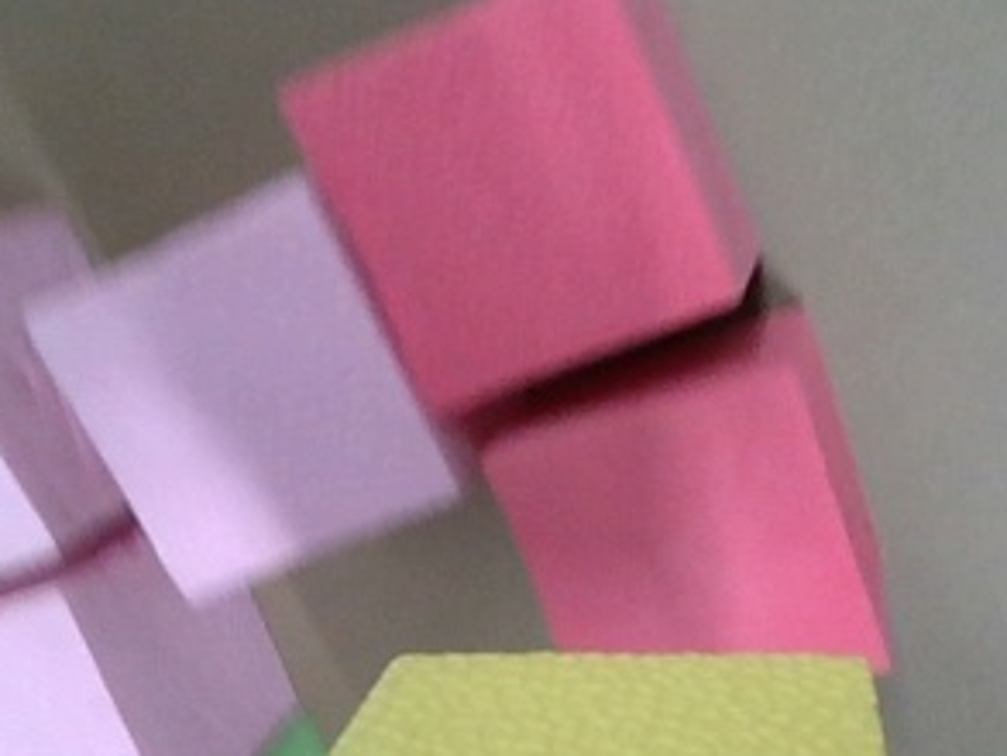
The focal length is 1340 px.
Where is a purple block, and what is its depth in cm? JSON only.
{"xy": [228, 372], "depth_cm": 23.3}
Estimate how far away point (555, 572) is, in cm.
24.1
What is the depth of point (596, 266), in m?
0.22
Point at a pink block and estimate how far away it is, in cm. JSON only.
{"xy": [520, 166], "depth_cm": 21.8}
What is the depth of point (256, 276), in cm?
22.6
